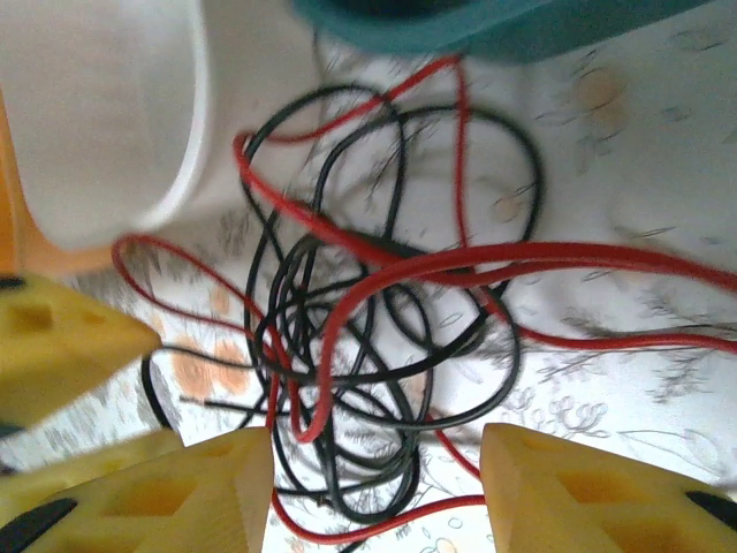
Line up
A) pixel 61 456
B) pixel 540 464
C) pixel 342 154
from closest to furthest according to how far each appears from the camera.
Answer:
pixel 540 464 → pixel 342 154 → pixel 61 456

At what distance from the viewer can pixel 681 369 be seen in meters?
0.123

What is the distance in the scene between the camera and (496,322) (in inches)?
6.03

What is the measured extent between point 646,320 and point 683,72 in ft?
0.217

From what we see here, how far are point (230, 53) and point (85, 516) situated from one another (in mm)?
122

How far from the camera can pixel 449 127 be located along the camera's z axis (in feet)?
0.502

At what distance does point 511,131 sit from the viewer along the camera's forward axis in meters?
0.140

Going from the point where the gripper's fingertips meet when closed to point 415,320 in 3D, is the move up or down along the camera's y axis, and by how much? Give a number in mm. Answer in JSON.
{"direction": "up", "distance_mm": 19}

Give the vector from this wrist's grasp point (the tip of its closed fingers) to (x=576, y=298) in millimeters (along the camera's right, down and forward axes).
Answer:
(61, -29, 44)

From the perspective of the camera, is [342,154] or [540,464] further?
[342,154]

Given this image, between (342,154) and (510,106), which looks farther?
(342,154)

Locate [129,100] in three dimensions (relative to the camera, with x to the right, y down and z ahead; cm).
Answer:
(-13.9, -10.1, 25.6)

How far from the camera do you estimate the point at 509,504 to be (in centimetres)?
7.7

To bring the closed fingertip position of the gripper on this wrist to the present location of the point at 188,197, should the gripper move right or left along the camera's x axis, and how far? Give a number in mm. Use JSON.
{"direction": "left", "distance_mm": 59}

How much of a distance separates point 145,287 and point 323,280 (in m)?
0.157

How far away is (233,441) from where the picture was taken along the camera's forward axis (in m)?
0.082

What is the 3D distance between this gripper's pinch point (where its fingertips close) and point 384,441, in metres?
0.103

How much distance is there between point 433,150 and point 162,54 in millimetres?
176

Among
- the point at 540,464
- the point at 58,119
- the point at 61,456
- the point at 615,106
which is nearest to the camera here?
the point at 540,464

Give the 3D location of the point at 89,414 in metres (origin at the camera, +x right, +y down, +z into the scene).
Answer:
(-0.240, 0.117, 0.378)

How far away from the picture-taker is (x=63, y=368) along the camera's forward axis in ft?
0.423

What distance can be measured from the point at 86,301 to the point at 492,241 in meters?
0.127

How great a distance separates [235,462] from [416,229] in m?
0.111

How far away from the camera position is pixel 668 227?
0.395 ft

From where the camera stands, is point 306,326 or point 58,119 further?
point 58,119

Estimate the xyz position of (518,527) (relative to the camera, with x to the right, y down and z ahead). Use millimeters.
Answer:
(24, 41, 72)

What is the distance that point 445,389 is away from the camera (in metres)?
0.169
